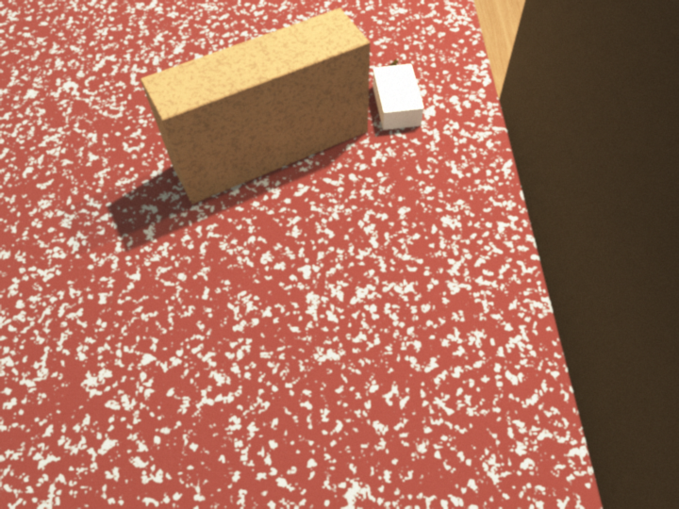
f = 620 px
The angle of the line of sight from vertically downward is 32 deg.
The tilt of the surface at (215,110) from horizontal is 90 deg.
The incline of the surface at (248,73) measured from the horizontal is 0 deg.
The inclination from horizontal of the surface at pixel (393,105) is 0 deg.
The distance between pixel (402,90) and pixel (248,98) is 6 inches.
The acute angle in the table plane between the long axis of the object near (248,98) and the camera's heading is 63 deg.
